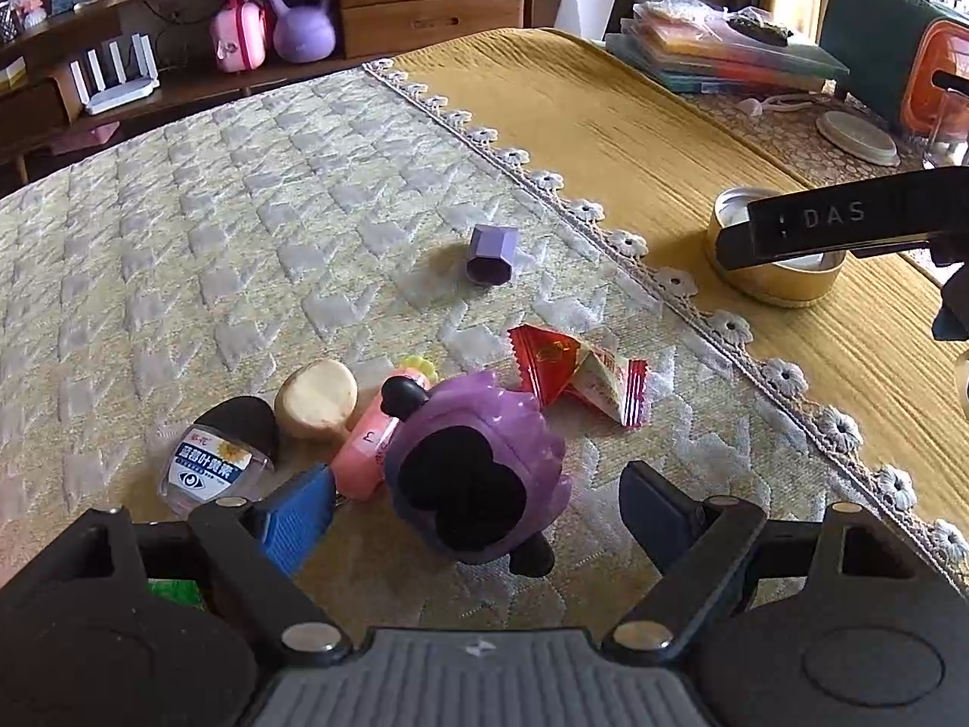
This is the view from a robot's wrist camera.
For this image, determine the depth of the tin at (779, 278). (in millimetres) The depth is 240 mm.
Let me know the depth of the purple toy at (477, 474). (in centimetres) 13.6 cm from the camera.
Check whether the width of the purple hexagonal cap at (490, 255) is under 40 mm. Yes
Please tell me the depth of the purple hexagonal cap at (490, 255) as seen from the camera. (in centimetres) Looks like 25.0 cm.
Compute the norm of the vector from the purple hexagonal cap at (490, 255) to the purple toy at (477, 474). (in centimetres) My estimate is 13.4 cm.
